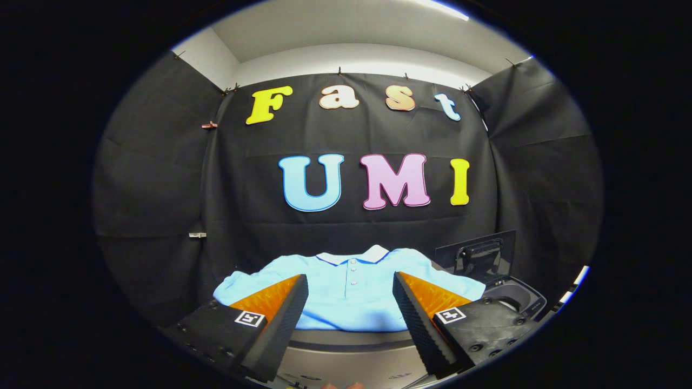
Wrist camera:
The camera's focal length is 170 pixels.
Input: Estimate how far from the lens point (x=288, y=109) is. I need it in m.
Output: 0.785 m
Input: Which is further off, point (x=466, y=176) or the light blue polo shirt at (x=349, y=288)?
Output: Point (x=466, y=176)
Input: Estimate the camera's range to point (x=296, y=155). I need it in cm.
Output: 78.6 cm
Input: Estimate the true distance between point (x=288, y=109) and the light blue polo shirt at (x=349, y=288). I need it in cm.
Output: 95.7 cm
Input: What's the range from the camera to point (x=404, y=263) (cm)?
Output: 28.8 cm
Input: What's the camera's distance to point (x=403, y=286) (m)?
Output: 0.113 m
